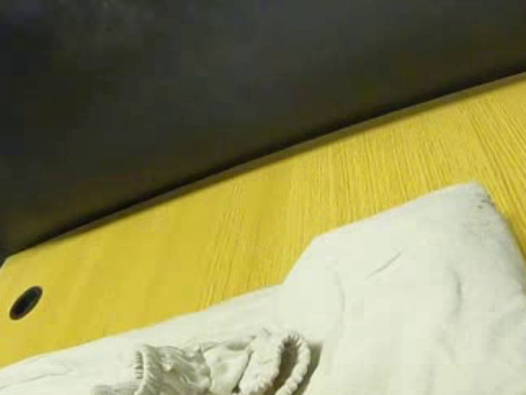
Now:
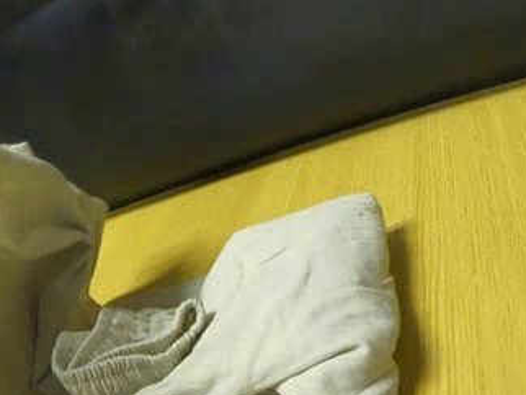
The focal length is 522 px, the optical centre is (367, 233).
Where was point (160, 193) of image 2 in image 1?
[151, 199]
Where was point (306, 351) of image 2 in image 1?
[500, 387]
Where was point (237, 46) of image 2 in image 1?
[260, 19]
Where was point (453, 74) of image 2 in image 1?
[501, 55]
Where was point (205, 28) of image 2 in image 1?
out of view
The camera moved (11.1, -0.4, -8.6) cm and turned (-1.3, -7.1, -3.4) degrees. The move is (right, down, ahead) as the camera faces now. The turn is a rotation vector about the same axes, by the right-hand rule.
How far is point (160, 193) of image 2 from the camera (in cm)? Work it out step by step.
Same point in image 1: (151, 199)
Lens distortion: too large to triangulate
Depth by eye ≈ 70.8 cm
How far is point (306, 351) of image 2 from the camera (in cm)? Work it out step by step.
Same point in image 1: (500, 387)
Lens distortion: too large to triangulate
Depth by eye ≈ 28.4 cm
